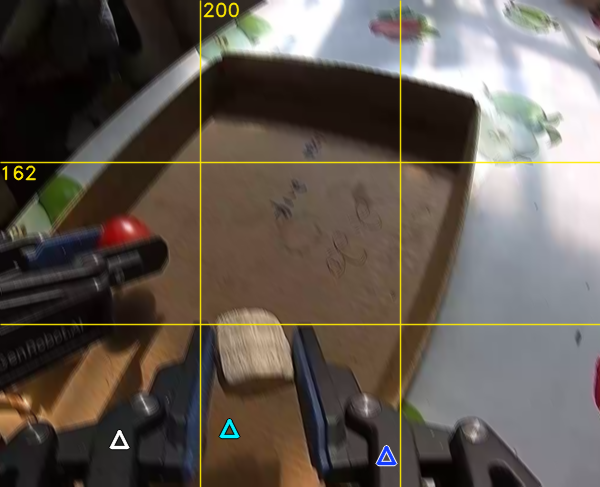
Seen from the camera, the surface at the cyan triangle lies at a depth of 15.0cm.
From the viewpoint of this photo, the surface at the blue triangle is 6.3cm away.
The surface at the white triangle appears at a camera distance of 6.1cm.
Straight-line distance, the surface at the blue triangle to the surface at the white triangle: 5.4cm.
